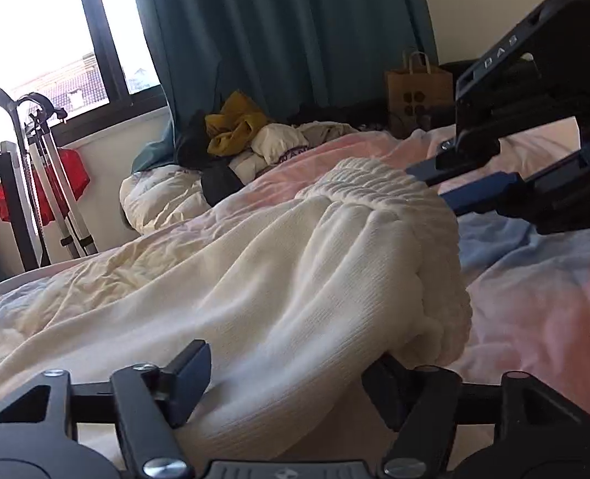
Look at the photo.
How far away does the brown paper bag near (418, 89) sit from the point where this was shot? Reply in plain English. I'd estimate 1.62 m.
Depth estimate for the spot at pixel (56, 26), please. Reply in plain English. Looks like 1.42 m.
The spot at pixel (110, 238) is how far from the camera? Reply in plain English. Roughly 1.60 m.
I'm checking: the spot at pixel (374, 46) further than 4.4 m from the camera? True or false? False
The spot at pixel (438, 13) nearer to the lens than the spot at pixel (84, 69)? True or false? False
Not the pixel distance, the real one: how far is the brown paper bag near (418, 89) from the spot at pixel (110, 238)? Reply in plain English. They're about 1.45 m apart.
